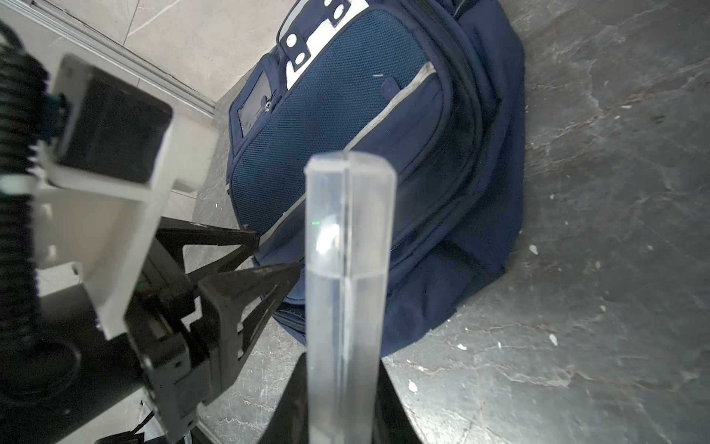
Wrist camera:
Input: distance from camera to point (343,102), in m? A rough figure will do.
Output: 0.24 metres
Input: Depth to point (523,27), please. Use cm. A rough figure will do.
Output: 22 centimetres
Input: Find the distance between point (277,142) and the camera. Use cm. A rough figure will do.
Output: 27 centimetres
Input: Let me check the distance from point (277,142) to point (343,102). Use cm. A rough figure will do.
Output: 8 centimetres
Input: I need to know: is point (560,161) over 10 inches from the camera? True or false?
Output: false
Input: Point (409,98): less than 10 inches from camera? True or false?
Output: true
